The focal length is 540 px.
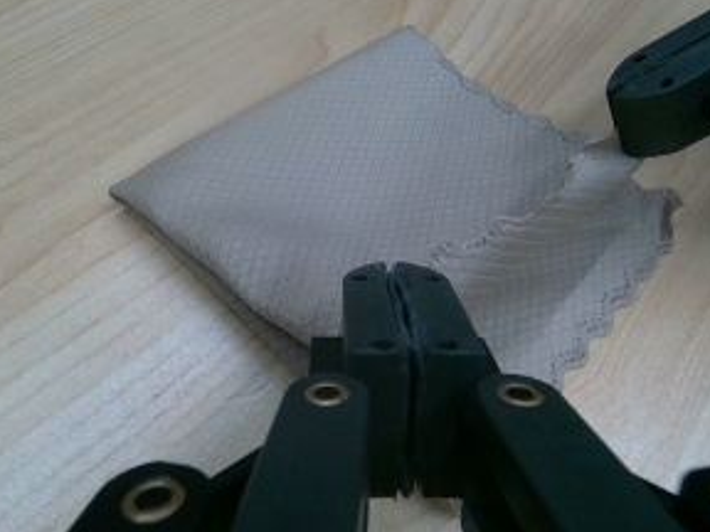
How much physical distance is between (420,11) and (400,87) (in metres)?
0.06

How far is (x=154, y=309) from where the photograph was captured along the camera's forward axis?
13.8cm

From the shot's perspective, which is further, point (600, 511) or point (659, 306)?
point (659, 306)

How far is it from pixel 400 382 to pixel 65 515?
8.4cm

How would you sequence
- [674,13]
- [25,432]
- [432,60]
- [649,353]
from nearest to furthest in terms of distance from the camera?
[25,432]
[649,353]
[432,60]
[674,13]

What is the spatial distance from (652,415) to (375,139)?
112mm

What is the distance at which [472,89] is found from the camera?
192 millimetres

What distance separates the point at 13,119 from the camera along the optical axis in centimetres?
16.6

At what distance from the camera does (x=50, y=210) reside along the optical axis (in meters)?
0.15

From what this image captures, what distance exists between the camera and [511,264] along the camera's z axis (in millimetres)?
138

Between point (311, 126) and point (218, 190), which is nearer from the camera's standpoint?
point (218, 190)

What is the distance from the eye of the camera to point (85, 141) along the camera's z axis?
16.5cm

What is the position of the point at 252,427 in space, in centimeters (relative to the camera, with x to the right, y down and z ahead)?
(-2.4, 3.8, 12.4)

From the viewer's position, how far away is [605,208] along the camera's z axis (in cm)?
14.6

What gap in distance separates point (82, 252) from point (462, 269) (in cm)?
10.2

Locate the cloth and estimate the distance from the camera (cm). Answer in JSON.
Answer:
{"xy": [371, 193], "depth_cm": 16.3}

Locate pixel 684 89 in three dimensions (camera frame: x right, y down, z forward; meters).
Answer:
(0.076, -0.041, 0.127)

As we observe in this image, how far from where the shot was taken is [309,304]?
12.1cm
